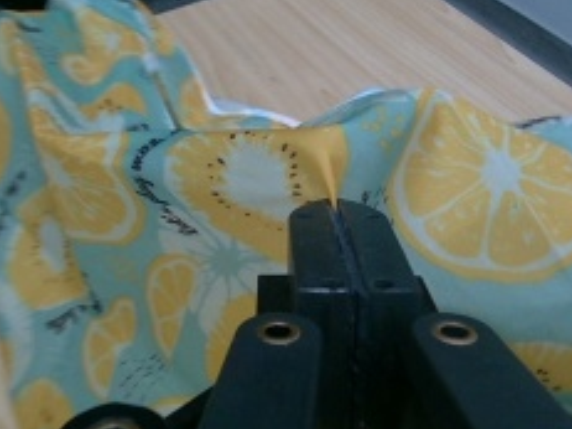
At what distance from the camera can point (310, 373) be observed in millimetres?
63

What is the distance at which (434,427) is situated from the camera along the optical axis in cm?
6.7

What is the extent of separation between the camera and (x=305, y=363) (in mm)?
65

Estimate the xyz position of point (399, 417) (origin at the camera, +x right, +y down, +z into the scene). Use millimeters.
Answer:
(17, 30, 79)

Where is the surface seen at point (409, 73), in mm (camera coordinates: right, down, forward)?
(102, -117, 445)

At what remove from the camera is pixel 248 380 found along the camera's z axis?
6.2cm

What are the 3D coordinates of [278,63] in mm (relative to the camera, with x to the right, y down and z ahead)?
(-6, -125, 444)

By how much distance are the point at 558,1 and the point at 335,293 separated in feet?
5.064

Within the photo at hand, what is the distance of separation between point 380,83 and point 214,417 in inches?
16.08

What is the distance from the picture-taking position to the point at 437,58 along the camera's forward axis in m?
0.459

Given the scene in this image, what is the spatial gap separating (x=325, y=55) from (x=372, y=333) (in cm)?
40.4

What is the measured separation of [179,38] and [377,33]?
0.174 metres

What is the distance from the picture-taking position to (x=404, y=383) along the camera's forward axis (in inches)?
3.03

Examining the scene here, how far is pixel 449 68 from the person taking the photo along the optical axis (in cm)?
45.2

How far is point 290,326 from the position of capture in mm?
73

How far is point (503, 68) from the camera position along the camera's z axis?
0.455 metres

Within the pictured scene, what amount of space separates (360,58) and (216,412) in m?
0.431
